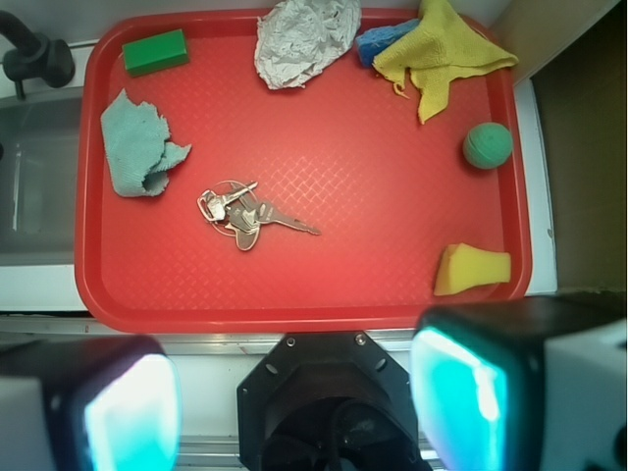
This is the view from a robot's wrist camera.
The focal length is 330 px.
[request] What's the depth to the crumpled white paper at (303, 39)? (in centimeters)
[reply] 27.9 centimeters.
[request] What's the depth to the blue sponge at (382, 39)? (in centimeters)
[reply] 28.4 centimeters.
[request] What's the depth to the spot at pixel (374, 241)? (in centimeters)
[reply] 30.0 centimeters.
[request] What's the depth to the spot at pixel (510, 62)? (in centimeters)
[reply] 28.9 centimeters.
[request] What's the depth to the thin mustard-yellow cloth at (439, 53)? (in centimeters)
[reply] 27.4 centimeters.
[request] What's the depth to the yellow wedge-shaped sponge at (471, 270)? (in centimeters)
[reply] 28.3 centimeters.
